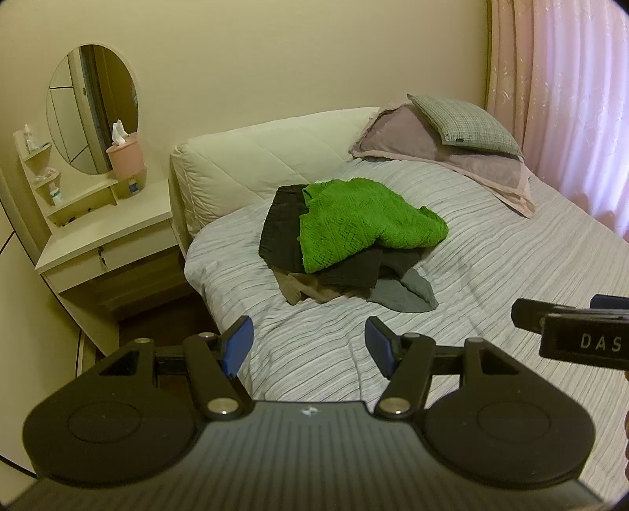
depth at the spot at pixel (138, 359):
7.3 cm
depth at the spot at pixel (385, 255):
65.3 cm
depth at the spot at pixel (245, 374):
55.2 cm
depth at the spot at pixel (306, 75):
107.7 cm
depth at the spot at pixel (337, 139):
112.7 cm
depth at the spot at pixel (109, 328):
117.2 cm
